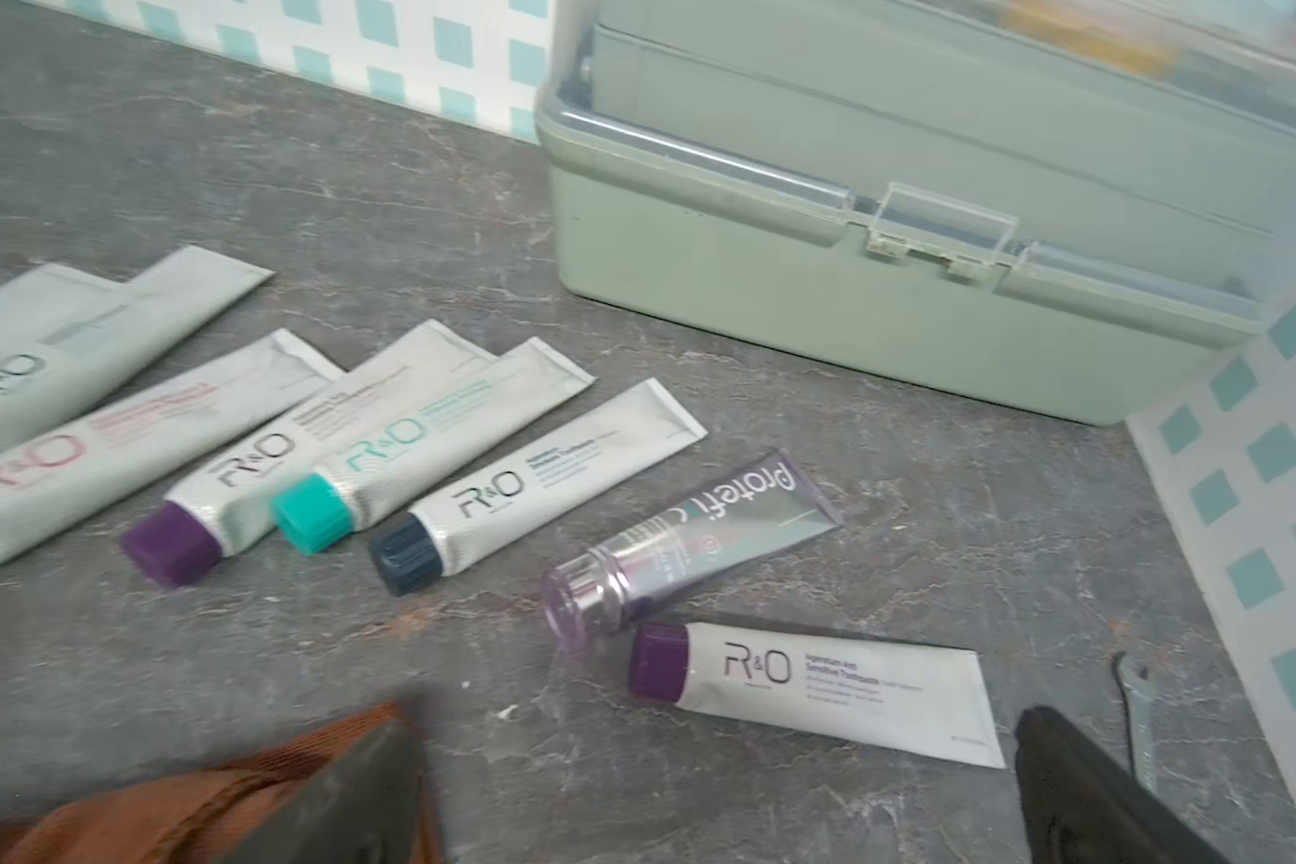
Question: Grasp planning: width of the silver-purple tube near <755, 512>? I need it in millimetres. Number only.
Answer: 36

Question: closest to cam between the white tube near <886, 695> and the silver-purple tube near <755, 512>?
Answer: white tube

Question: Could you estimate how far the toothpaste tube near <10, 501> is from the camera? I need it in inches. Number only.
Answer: 8.7

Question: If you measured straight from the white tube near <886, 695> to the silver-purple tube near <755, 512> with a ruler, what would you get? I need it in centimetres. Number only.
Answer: 9.9

